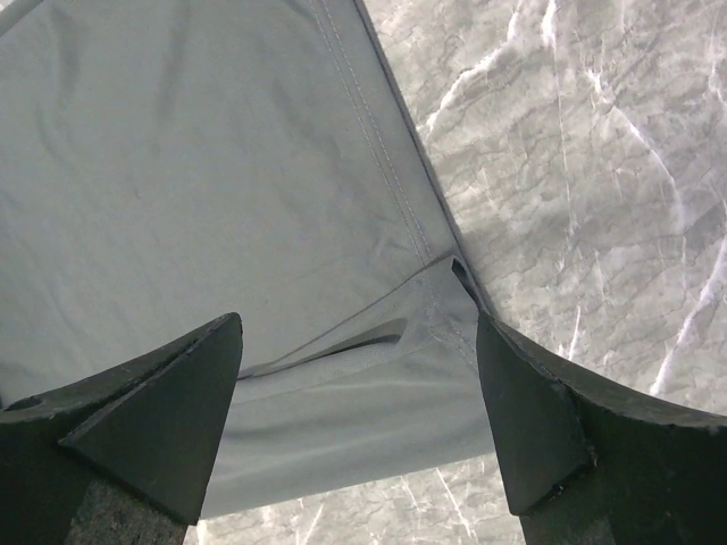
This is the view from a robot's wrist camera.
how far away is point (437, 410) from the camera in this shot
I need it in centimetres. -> 25.1
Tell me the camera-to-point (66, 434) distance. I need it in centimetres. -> 6.6
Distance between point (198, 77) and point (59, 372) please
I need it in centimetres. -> 22.9
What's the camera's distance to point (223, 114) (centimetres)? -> 24.4
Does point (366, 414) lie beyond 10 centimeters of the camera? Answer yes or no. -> Yes.
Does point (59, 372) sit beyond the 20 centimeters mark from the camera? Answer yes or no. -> Yes.
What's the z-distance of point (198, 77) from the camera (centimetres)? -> 24.3
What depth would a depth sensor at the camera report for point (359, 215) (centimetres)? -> 23.8
